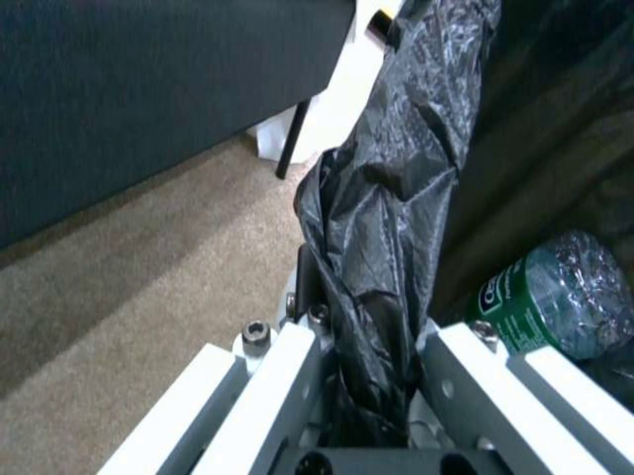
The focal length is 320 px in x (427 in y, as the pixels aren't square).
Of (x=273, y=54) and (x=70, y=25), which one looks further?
(x=273, y=54)

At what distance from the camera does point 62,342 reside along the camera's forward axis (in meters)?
0.402

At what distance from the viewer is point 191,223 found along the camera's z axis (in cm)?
59.4

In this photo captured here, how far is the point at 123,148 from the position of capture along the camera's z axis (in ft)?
1.041

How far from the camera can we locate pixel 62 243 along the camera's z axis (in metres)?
0.466

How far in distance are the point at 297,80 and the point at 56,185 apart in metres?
0.384

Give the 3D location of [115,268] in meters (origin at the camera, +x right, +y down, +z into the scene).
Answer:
(-0.307, 0.038, 0.483)

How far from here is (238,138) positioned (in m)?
0.799

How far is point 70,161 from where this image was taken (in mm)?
278

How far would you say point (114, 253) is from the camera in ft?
1.623

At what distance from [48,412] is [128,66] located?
30.9 centimetres

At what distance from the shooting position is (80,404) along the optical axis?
378 mm

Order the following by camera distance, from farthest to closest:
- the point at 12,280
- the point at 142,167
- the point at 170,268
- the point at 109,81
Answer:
1. the point at 170,268
2. the point at 12,280
3. the point at 142,167
4. the point at 109,81

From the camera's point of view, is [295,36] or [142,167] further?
[295,36]

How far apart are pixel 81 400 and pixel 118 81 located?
29.0cm

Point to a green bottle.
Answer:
(555, 297)

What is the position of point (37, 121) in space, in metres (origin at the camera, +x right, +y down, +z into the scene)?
(-0.215, -0.065, 0.243)

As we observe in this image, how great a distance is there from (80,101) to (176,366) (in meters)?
0.290
